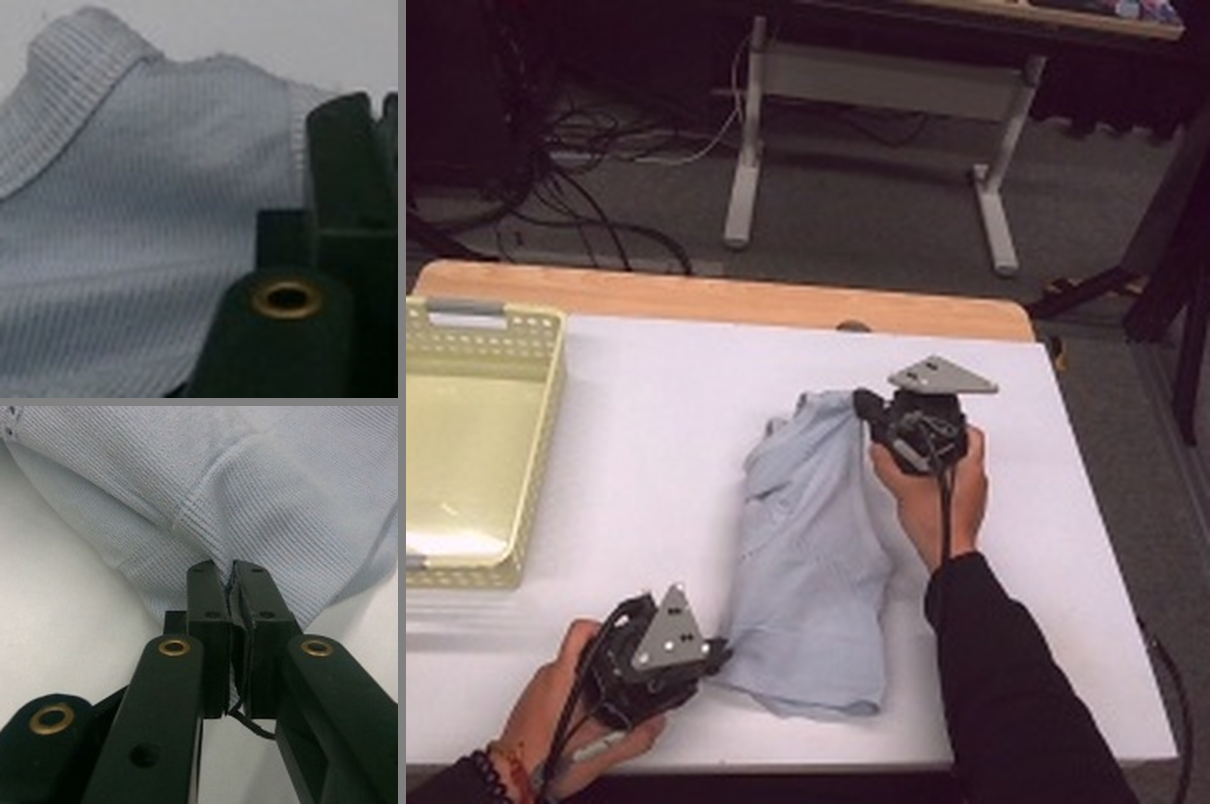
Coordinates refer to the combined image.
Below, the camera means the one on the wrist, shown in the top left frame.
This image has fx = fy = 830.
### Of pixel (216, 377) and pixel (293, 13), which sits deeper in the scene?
Pixel (293, 13).

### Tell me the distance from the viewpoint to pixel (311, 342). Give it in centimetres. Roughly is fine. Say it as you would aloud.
Seven centimetres.

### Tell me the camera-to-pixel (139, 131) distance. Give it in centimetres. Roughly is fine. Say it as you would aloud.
Eighteen centimetres.

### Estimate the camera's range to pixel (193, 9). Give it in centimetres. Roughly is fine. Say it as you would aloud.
Twenty-seven centimetres.

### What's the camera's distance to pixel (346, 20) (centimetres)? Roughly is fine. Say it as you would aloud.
Twenty-six centimetres.

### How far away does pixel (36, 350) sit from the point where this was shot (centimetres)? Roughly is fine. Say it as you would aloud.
Eighteen centimetres.

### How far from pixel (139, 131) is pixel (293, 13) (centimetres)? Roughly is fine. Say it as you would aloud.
Ten centimetres.

